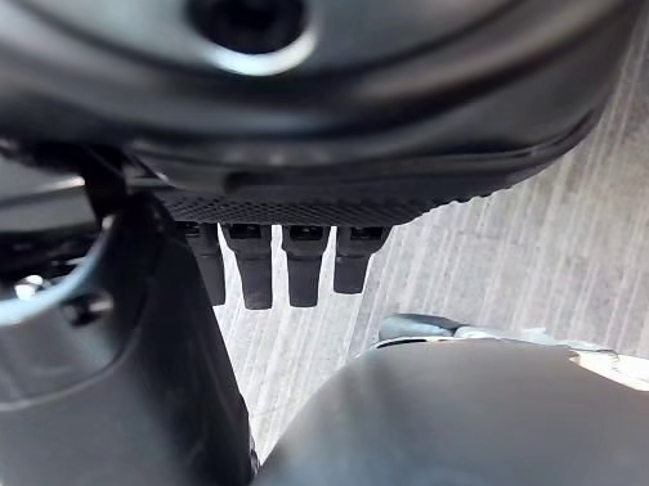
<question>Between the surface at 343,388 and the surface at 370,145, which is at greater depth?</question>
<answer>surface at 343,388</answer>
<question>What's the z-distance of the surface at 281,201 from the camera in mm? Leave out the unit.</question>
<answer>80</answer>
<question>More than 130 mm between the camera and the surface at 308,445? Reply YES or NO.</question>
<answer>NO</answer>
